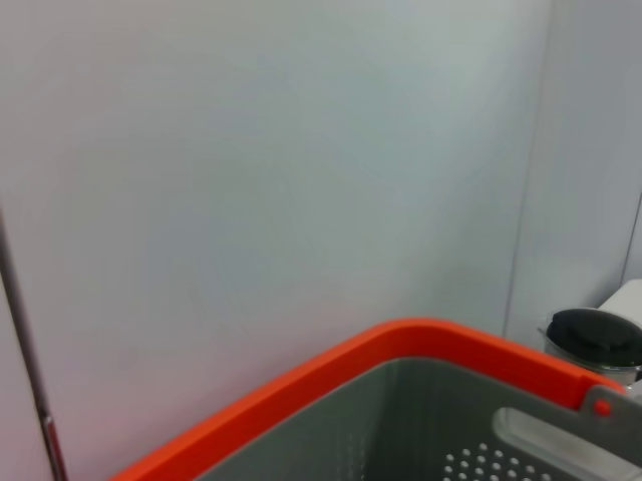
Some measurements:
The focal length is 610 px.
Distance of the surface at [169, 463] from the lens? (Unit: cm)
Roughly 28.1 cm.

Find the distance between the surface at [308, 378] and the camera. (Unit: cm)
33.4 cm or so.

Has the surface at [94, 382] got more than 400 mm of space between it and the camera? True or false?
False

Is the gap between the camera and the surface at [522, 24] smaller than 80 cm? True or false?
True

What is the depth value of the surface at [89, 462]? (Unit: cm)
28.4 cm or so.

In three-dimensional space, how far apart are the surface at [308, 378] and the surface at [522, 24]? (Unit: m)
roughly 0.279 m

